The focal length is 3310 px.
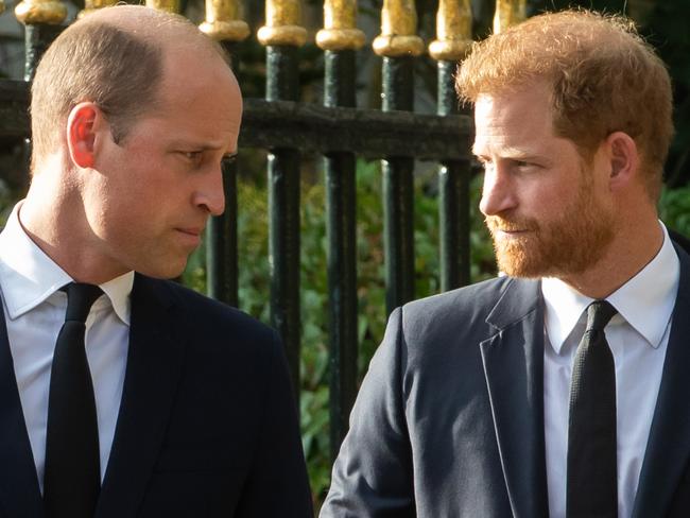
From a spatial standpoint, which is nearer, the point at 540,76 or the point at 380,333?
the point at 540,76

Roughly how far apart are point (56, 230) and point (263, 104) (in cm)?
243

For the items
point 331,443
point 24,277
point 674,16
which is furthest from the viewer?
point 674,16

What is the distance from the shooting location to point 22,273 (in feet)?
20.6

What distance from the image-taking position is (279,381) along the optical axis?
6.73m

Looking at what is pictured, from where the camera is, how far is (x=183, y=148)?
6.29 m

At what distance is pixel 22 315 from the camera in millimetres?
6250

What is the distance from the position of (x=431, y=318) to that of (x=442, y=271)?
262 cm

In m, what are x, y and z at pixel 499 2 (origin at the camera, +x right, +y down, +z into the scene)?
(0.46, -0.77, 9.92)

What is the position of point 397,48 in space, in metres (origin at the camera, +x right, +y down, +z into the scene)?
(0.15, -0.59, 9.23)

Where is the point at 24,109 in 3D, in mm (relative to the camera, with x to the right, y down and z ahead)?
(-761, -354, 7863)

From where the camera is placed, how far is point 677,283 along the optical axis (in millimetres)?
7012

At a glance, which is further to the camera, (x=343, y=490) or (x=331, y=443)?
(x=331, y=443)

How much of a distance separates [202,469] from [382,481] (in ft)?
2.30

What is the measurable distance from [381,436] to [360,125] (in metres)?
2.22

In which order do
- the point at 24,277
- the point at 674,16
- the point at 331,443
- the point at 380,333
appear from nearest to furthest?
the point at 24,277, the point at 331,443, the point at 380,333, the point at 674,16

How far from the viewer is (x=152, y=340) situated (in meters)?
6.41

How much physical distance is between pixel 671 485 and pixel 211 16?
251cm

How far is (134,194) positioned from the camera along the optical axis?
626 centimetres

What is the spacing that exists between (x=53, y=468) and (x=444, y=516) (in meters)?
1.12

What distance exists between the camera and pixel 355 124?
9078mm

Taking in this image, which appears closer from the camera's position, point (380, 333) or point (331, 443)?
point (331, 443)

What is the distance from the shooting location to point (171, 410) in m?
6.39
